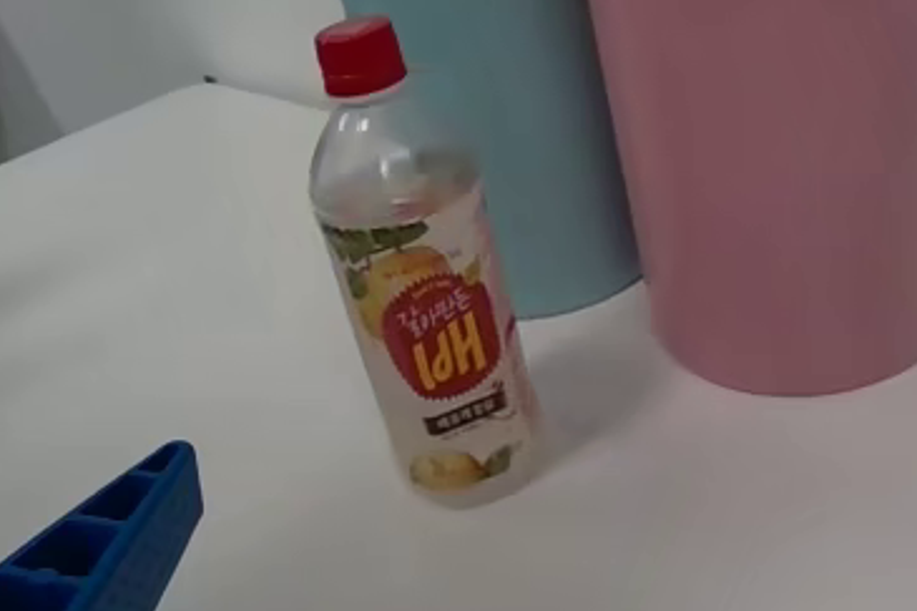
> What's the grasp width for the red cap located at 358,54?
~30 millimeters.
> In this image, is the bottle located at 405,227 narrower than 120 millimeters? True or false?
True.
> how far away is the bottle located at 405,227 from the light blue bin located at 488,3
~140 millimeters.
